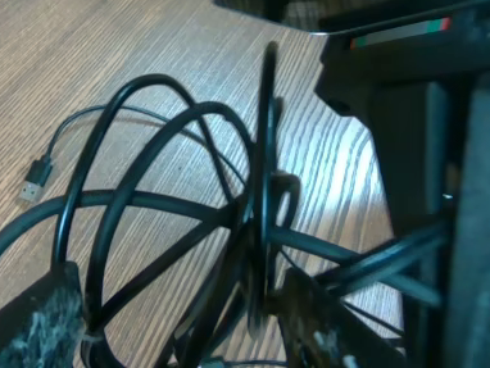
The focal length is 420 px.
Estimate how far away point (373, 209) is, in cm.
39.4
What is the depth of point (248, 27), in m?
0.45
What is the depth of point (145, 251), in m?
0.30
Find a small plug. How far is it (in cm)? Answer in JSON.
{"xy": [39, 173], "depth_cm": 30.2}
